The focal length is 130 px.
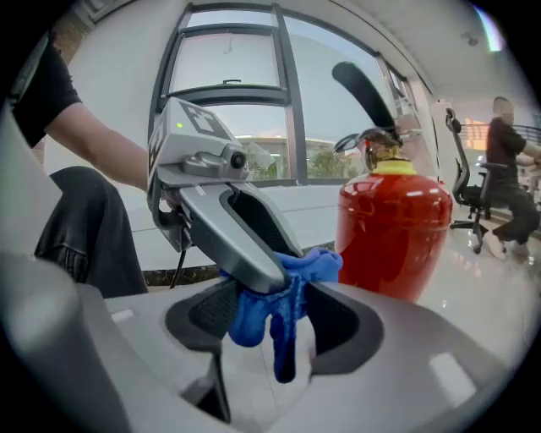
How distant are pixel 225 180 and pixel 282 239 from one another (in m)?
0.085

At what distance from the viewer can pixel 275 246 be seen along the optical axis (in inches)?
4.97

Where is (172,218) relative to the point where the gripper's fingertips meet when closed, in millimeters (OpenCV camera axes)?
(-101, -51, 11)

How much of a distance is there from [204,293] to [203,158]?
116 mm

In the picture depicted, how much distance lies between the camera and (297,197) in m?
0.546

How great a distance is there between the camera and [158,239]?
429 millimetres

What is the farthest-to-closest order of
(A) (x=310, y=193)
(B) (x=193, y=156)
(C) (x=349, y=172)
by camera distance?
1. (C) (x=349, y=172)
2. (A) (x=310, y=193)
3. (B) (x=193, y=156)

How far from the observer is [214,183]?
117 mm

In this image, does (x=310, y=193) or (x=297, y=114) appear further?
(x=297, y=114)

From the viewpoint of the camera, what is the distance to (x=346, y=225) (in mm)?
129

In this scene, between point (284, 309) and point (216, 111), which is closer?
point (284, 309)

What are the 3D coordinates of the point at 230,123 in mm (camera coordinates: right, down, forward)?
(-272, -622, 712)

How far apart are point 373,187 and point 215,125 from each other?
0.184 metres

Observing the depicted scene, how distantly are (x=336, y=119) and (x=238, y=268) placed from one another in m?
1.299

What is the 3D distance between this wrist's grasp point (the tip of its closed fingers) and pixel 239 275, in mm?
23

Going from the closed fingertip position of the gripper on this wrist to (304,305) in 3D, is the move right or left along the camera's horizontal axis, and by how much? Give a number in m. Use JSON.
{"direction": "right", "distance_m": 0.031}

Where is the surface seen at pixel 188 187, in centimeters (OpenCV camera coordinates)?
(-7.4, -2.7, 10.1)

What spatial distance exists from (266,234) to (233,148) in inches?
3.91

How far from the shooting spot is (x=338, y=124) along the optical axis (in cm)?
87.7

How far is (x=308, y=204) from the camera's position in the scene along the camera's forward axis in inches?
22.30

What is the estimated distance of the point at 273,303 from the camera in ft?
0.291

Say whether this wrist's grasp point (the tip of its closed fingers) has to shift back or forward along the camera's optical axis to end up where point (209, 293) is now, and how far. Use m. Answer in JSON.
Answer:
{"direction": "back", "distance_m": 0.057}

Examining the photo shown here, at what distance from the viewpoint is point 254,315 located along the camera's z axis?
0.076 meters

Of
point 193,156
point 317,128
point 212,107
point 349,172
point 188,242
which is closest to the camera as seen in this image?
point 193,156

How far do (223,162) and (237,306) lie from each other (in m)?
0.132

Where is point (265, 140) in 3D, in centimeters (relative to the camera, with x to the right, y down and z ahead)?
(-4.4, -51.5, 78.8)

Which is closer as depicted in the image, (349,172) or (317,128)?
(317,128)
